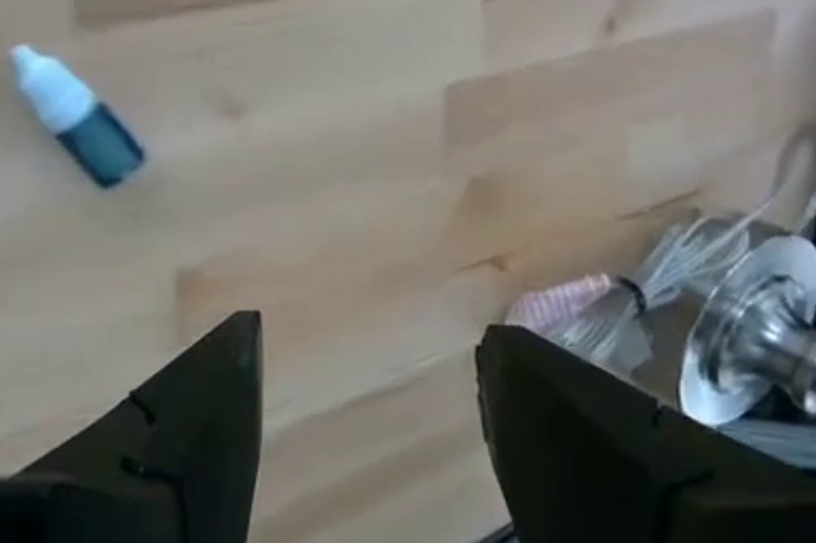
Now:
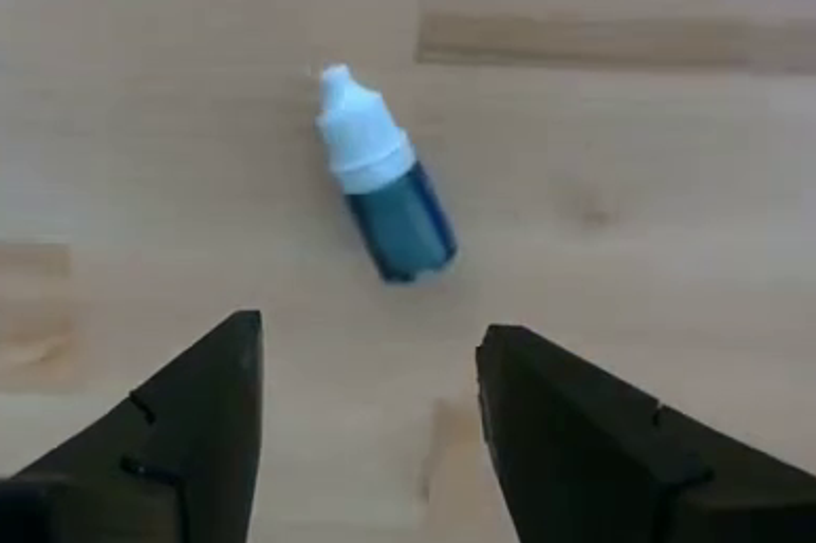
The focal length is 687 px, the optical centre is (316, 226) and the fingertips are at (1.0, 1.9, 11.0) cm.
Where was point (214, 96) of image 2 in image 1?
out of view
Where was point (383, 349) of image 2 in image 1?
[116, 241]
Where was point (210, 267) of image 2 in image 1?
out of view
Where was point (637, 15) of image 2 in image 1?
out of view
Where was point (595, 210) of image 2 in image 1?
[231, 106]
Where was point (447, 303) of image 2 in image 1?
[150, 194]
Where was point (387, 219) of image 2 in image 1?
[90, 145]
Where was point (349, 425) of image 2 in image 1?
[111, 306]
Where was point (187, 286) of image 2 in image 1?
out of view
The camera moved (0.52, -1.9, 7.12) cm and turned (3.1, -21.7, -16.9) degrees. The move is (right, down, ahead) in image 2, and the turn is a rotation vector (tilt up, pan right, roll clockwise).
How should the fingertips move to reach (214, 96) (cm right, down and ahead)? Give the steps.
Match in image 1: out of view, so can't triangulate
Depth by eye ≈ 15.2 cm
Right of the camera = (x - centre x) × depth / focal length = (214 - 316) × 15.2 / 687 = -2.3 cm
Down from the camera = (y - centre y) × depth / focal length = (96 - 226) × 15.2 / 687 = -2.9 cm
Offset = (right, down, depth) - fingertips = (-2.3, -2.9, 15.2) - (1.0, 1.9, 11.0) = (-3.3, -4.8, 4.2) cm
Is that point where the fingertips would close? no
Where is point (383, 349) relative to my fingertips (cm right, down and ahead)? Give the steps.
Match in image 1: (116, 241)
Lens distortion: small
Without the rotation = (116, 241) rotated by (-3.1, 21.7, 16.9) degrees = (377, 258)
Parallax in y = 258 - 349 = -91 px
Pixels from centre = 258 - 226 = 32 px
Depth = (focal length × move down - pixels from centre × move ahead) / parallax = (687 × (-1.9) - 32 × 7.12) / (-91) = (-1305.3 - 227.84) / (-91) = -1533.14 / (-91) = 16.8 cm
Right of the camera = (x - centre x) × depth / focal length = (383 - 316) × 16.8 / 687 = 1.6 cm
Down from the camera = (y - centre y) × depth / focal length = (349 - 226) × 16.8 / 687 = 3.0 cm
Offset = (right, down, depth) - fingertips = (1.6, 3.0, 16.8) - (1.0, 1.9, 11.0) = (0.6, 1.1, 5.8) cm
Is that point where the fingertips would close? no
